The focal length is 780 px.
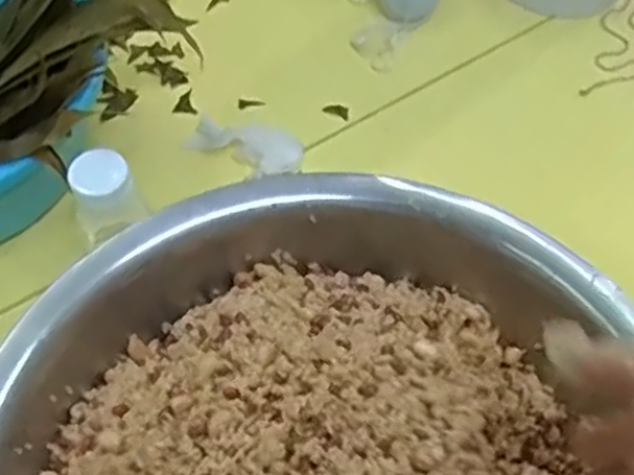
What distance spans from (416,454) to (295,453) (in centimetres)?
6.2

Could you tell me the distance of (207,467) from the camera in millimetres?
379

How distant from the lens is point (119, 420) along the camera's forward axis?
44.1cm

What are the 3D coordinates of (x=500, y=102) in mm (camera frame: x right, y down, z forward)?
(179, -130, 771)

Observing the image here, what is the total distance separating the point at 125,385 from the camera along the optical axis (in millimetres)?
456

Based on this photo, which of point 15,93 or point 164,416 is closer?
point 164,416

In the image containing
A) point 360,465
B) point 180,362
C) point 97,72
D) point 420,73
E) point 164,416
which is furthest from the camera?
point 420,73

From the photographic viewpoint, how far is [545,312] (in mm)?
506

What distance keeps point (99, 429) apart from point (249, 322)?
0.351 ft

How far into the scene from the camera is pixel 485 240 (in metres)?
0.507

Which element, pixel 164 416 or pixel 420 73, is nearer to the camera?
pixel 164 416

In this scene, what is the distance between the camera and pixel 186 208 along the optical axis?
20.12 inches

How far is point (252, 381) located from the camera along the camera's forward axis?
0.420 metres

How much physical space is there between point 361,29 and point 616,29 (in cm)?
24.7

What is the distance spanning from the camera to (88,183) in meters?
0.516

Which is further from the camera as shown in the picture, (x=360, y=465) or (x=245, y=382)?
(x=245, y=382)

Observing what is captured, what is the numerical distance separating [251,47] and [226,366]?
420mm

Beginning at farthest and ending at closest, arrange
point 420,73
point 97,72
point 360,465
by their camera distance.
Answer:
point 420,73, point 97,72, point 360,465

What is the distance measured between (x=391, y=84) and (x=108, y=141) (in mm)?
263

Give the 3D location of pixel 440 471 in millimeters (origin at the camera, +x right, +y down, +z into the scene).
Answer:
(63, 121, 390)

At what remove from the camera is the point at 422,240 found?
1.746 ft

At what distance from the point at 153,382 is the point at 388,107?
0.369 metres

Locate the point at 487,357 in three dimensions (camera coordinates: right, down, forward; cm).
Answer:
(11.2, 7.9, 50.6)
